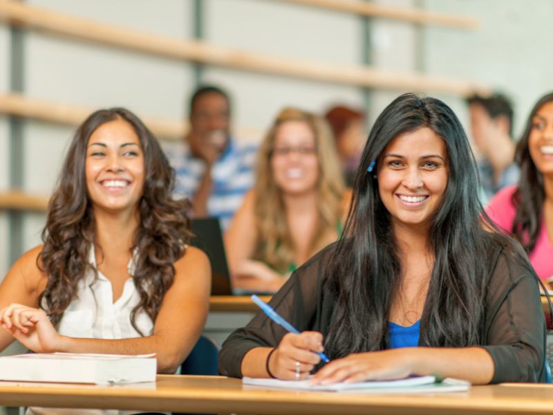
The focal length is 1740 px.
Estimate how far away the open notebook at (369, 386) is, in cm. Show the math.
Opposite edges: (243, 383), (470, 385)
Physical size: about 37.0 cm
Size in pixels = sqrt((470 - 243)^2 + (385 - 383)^2) = 227 px
Depth = focal length * physical size / size in pixels = 1740 * 37.0 / 227 = 283.6 cm
